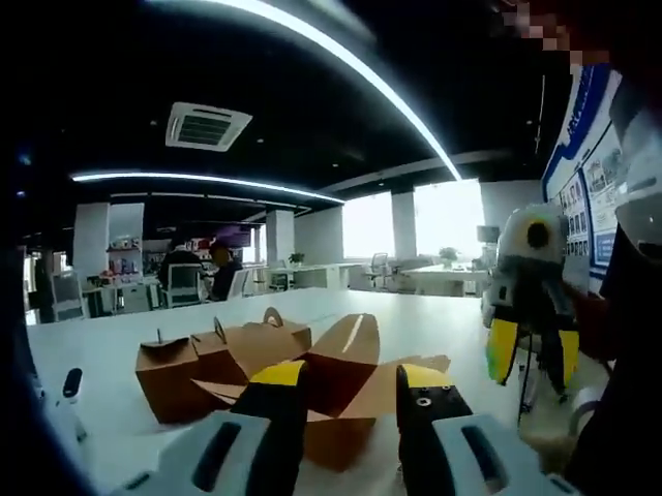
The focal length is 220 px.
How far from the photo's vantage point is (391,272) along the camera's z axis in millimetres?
4591

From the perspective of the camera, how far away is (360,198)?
5.252 metres

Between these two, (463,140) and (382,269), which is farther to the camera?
(382,269)

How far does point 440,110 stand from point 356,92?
1.020 metres

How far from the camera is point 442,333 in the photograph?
501 millimetres

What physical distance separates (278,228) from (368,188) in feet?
8.391

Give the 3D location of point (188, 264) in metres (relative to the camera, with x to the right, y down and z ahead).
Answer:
(-1.884, -0.023, 2.096)

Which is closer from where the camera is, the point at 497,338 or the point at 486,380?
the point at 497,338

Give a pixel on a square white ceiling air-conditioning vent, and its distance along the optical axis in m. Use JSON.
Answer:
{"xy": [207, 126], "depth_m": 1.625}

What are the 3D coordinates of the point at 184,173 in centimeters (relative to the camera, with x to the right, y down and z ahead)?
(-266.4, -152.1, 258.9)

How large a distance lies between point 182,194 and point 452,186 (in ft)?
18.850

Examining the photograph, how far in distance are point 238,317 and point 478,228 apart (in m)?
4.334

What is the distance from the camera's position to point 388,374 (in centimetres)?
19.7

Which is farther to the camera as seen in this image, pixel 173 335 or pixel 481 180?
pixel 481 180

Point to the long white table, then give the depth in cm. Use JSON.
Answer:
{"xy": [434, 320], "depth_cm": 60.4}

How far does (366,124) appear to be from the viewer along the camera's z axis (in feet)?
7.849

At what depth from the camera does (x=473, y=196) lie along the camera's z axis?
12.238 ft

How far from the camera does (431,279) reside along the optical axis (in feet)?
8.400

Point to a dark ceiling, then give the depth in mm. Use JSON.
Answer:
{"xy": [310, 114], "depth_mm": 2085}

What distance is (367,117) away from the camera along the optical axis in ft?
7.317

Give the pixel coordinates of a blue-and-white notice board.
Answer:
(584, 186)
